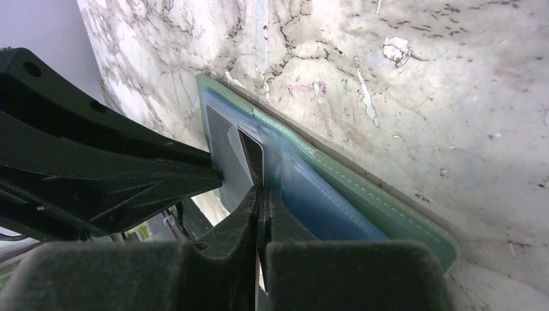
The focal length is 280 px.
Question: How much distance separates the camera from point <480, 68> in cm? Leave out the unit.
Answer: 7

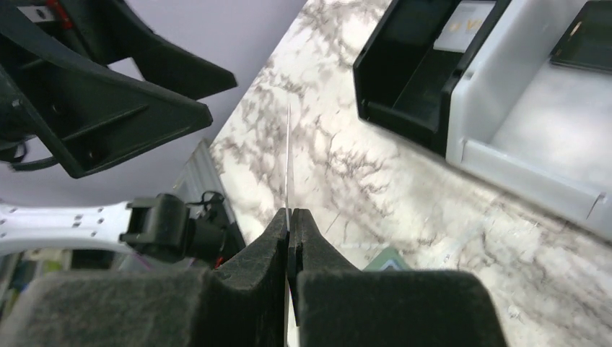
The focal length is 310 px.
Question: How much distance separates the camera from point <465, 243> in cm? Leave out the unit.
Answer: 27

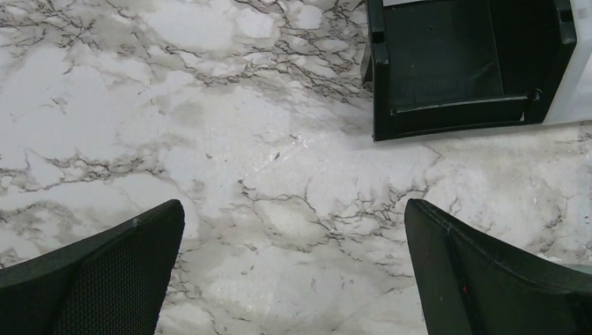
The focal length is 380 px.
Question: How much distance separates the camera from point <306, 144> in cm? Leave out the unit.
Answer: 30

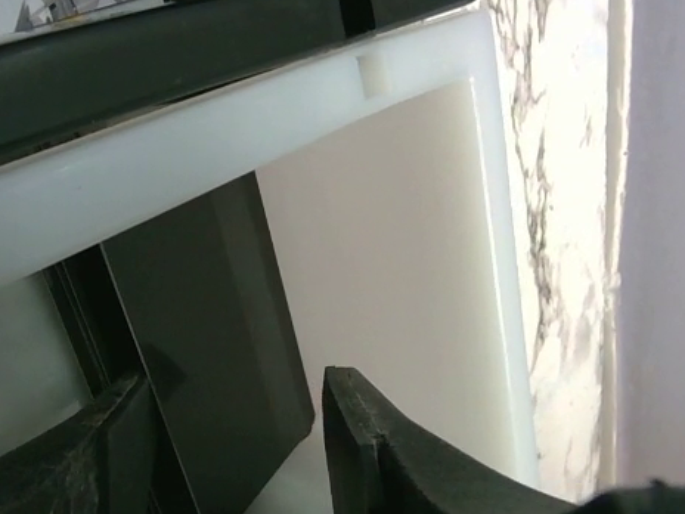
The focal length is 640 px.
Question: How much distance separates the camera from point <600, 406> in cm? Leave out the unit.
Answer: 40

